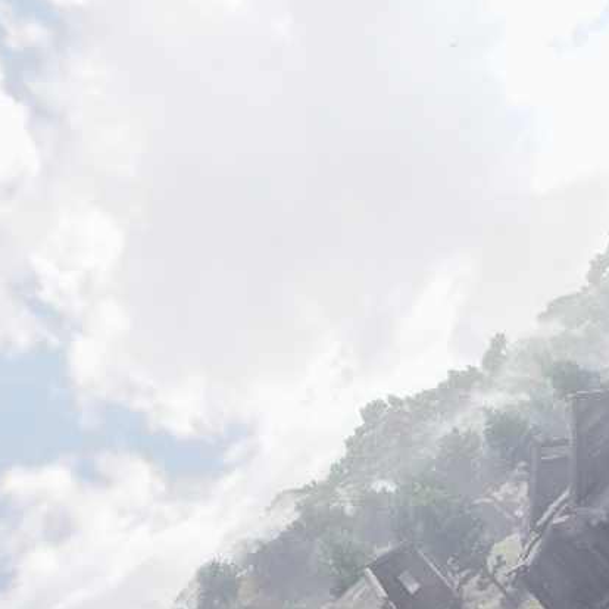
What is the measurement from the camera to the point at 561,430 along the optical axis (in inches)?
2278

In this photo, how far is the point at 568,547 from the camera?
25.8m

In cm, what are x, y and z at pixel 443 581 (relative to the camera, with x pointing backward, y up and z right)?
(-2212, -1167, 595)

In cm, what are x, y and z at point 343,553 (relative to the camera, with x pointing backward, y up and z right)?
(-4345, -2083, 326)

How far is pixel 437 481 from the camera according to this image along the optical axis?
5044 centimetres

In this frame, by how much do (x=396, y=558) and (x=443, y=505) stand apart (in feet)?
60.3

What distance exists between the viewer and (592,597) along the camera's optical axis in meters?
27.5

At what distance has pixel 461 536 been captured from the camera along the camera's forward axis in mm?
38397

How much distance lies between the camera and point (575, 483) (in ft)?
73.5

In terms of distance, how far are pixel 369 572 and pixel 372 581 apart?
70 cm

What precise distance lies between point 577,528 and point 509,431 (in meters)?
27.7

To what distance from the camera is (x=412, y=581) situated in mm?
75953

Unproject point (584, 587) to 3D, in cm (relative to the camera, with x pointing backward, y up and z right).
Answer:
(-2732, -1460, 1475)

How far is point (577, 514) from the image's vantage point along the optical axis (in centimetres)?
2179

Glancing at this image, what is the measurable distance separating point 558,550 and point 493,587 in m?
22.4

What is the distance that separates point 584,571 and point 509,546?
3094 centimetres

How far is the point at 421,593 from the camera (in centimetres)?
2209

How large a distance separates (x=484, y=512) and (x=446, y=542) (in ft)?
96.5
